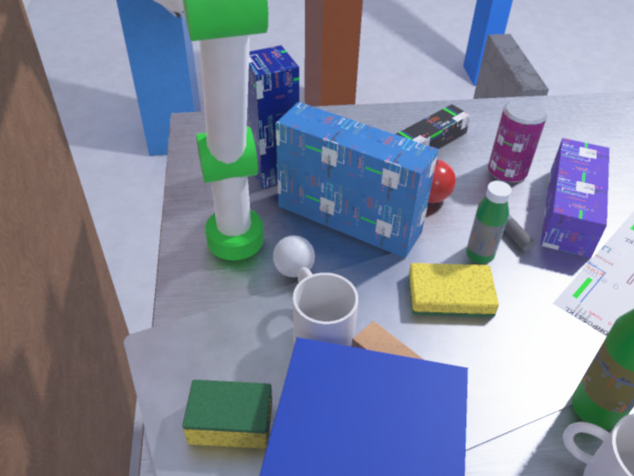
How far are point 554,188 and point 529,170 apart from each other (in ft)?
0.35

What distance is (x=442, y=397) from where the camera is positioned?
0.64 m

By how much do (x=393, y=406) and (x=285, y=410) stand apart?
11.0 cm

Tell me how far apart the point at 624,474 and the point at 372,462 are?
0.24m

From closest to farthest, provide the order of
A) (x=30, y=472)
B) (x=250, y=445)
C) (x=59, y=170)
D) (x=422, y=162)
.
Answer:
(x=250, y=445)
(x=422, y=162)
(x=30, y=472)
(x=59, y=170)

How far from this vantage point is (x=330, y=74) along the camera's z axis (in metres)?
1.98

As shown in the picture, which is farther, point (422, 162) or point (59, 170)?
point (59, 170)

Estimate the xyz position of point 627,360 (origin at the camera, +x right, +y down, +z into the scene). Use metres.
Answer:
(0.310, 0.123, 0.625)

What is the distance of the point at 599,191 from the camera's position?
89.8 cm

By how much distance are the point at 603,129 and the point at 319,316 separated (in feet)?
2.22

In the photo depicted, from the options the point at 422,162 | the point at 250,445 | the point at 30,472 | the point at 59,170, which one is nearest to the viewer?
the point at 250,445

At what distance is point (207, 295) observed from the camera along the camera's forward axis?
837 millimetres

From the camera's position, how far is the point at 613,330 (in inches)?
25.05

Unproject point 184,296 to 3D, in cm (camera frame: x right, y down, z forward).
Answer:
(-17.8, 7.8, 83.6)

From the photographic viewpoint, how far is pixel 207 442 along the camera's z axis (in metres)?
0.68

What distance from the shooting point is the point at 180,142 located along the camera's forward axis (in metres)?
1.07

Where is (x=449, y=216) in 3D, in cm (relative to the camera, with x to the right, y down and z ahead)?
(20.4, -3.2, 95.6)

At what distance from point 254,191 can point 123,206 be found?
1296mm

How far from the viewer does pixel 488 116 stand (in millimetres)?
1148

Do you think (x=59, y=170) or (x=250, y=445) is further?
(x=59, y=170)

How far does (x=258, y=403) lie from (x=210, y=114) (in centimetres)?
31.9

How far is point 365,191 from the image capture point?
2.771ft
